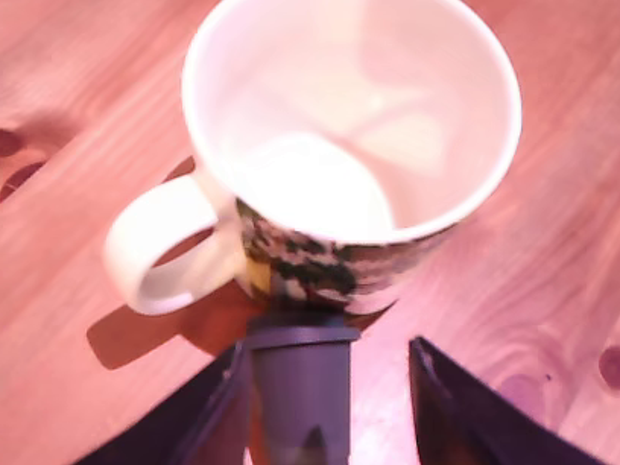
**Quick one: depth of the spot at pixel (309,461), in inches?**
7.2

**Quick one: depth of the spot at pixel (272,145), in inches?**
9.4

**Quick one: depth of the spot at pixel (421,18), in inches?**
7.3

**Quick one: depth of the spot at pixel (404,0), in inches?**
7.3

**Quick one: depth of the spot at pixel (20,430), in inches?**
7.8

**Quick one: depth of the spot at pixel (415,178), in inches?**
8.8

